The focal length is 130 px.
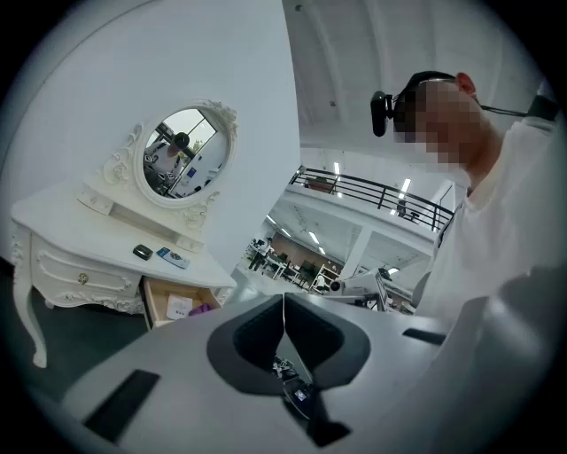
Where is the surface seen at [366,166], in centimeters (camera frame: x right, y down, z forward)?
(288.0, -212.7, 395.6)

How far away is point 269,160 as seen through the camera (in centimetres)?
109.7

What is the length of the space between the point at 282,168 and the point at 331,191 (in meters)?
2.455

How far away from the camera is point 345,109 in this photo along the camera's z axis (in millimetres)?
3099

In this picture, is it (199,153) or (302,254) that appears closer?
(199,153)

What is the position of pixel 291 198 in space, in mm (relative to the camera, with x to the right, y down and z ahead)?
(248, -818, 3645)

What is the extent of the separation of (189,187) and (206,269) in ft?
1.652

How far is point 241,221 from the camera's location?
1.125 m

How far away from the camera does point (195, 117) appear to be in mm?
551

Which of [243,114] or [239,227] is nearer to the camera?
[243,114]

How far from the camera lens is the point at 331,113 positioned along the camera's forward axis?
3406 mm

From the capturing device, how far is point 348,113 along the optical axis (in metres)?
3.124

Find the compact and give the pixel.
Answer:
[143,252]

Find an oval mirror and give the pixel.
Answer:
[182,152]

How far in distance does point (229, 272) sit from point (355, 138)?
4945 mm

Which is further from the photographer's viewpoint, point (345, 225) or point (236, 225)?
point (345, 225)

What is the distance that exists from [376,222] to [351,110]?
136.45 inches

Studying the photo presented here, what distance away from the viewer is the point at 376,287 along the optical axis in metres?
0.171

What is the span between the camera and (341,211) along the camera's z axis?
9.577ft
